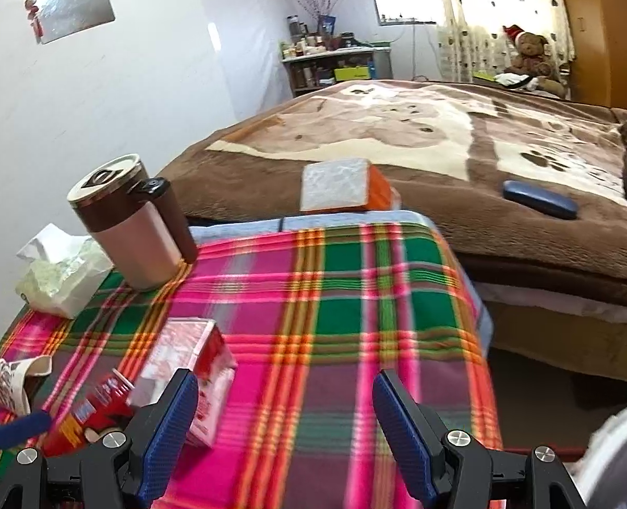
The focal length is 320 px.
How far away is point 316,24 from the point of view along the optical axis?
2.15 m

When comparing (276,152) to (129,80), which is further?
(129,80)

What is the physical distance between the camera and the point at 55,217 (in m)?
0.96

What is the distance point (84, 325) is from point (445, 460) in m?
0.36

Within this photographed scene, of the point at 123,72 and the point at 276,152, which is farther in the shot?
the point at 123,72

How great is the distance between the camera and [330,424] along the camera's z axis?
0.572ft

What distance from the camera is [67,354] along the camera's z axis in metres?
0.25

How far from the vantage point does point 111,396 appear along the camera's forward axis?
0.505ft

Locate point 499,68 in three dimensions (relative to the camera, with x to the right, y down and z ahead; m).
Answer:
(1.363, -1.378, 1.751)

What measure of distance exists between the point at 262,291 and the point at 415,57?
98.70 inches

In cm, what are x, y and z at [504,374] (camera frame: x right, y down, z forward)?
(33.3, 19.0, 45.3)

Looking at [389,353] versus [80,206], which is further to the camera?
[80,206]

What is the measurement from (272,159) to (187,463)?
63.6cm

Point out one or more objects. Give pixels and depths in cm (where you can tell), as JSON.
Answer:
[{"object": "can", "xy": [91, 412], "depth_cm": 14.3}, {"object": "bed", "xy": [471, 147], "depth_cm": 67.2}, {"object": "carton", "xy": [190, 366]}]

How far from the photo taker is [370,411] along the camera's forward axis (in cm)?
17.7

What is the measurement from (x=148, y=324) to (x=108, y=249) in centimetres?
9.0

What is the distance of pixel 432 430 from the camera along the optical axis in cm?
7.6

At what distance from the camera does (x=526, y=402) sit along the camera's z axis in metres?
0.41
